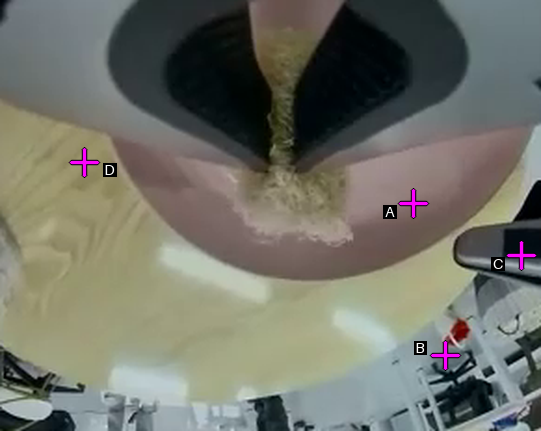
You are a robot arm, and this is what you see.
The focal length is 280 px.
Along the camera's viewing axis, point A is 8 in out.
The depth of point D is 7 in.
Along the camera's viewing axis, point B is 85 in out.
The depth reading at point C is 5 in.
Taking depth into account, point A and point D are 9 in apart.
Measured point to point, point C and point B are 112 in apart.
